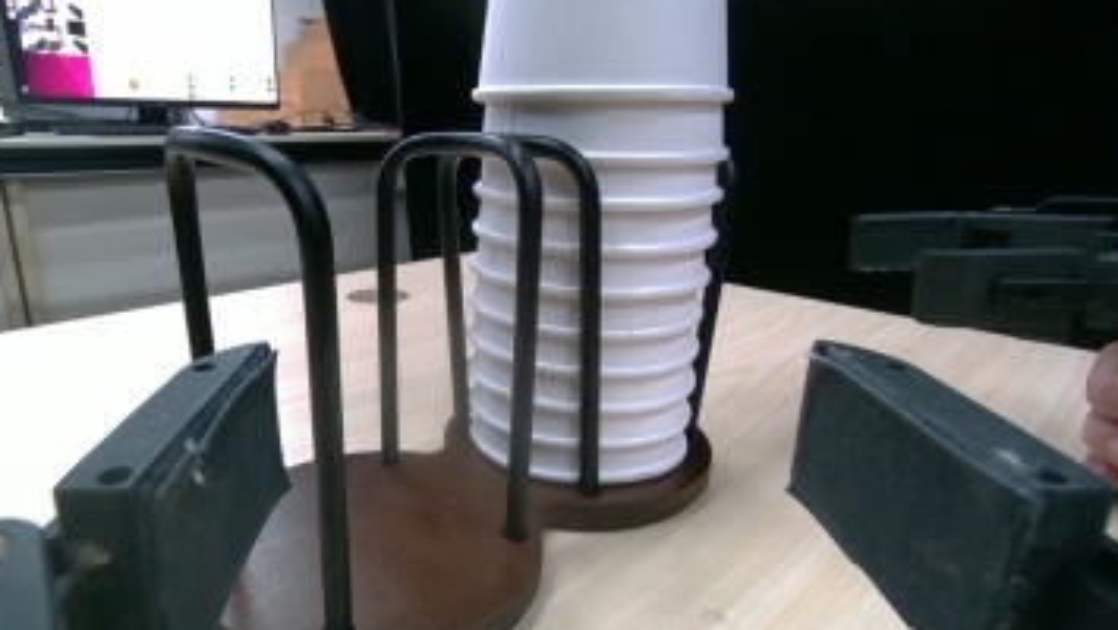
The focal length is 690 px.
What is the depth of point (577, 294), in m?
0.219
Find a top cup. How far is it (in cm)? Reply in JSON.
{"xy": [596, 20], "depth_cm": 20.1}
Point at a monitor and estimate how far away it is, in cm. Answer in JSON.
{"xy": [143, 33], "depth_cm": 163.0}
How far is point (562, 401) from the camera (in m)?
0.233
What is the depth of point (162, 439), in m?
0.066
